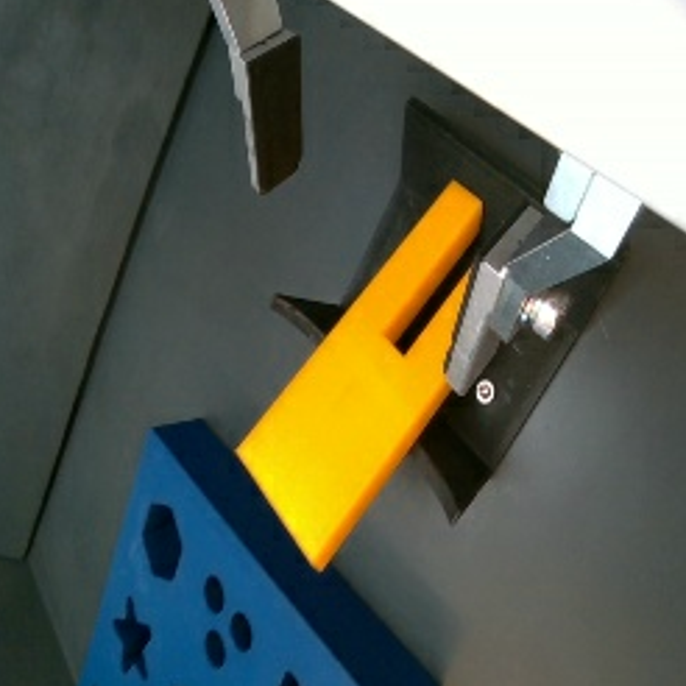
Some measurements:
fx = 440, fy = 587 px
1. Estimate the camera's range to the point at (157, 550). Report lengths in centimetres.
Somewhere near 32.1 centimetres.
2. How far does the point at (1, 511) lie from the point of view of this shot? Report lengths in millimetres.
It's about 460 millimetres away.
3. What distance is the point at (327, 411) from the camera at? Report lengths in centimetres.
About 19.4 centimetres from the camera.
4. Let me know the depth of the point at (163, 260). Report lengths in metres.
Depth: 0.381 metres.
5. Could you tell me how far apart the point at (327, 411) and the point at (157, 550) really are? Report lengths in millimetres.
Estimated: 205 millimetres.
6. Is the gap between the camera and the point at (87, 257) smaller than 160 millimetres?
no
